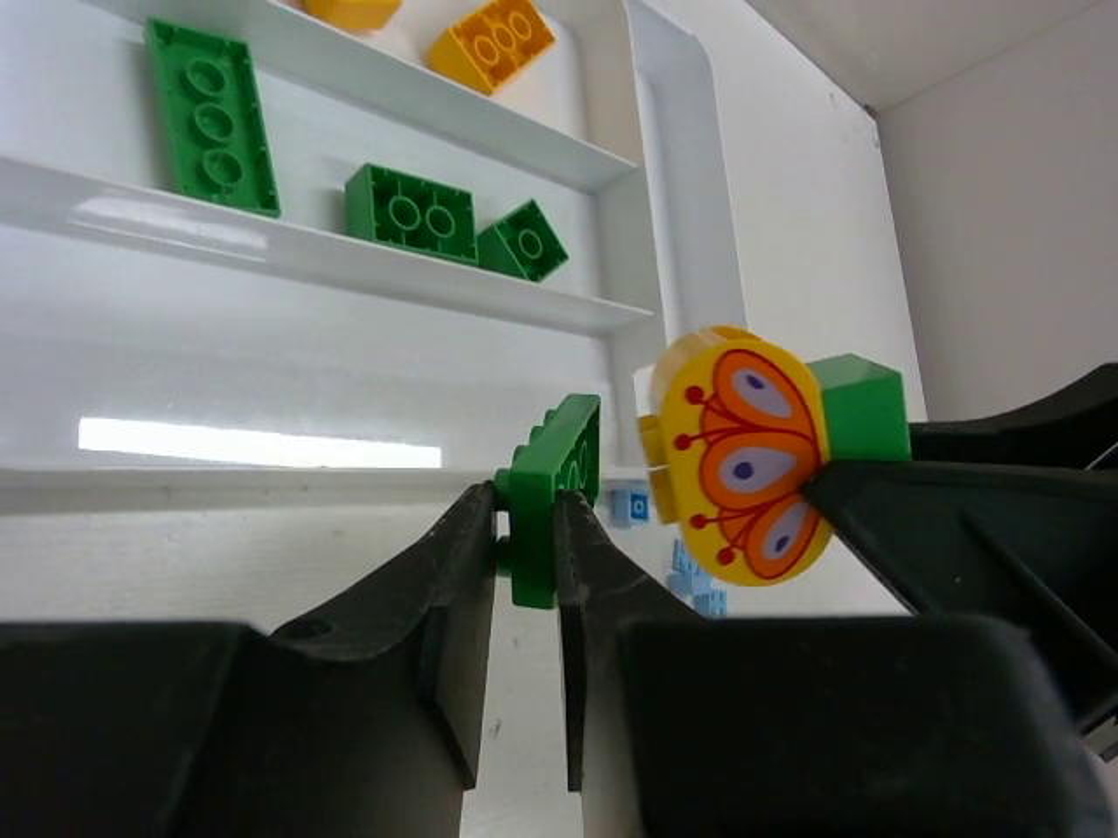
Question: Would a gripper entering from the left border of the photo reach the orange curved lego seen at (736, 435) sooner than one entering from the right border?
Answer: No.

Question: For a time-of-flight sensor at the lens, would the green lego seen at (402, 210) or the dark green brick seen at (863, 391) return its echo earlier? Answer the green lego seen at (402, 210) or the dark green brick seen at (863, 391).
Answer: The dark green brick.

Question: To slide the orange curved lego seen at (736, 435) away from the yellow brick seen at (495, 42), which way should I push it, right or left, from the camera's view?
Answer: Right.

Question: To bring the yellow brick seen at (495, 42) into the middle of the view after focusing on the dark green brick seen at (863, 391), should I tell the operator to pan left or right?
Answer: Left.

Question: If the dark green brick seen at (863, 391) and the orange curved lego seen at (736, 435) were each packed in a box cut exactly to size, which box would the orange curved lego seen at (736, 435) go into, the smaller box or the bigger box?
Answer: The bigger box.

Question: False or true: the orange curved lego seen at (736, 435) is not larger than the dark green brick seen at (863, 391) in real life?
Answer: False.

